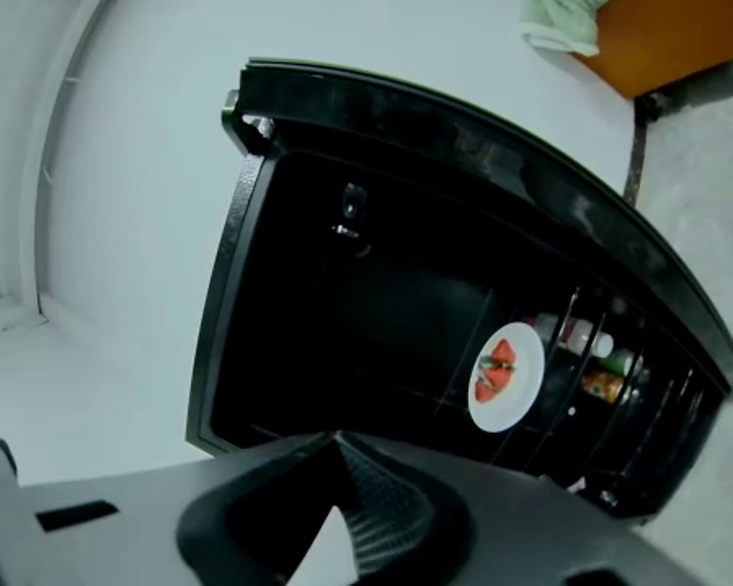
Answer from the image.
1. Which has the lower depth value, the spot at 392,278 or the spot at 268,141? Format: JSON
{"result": "spot at 268,141"}
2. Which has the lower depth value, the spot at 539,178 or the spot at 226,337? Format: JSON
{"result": "spot at 539,178"}
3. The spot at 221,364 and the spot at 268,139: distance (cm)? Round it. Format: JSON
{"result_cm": 22}
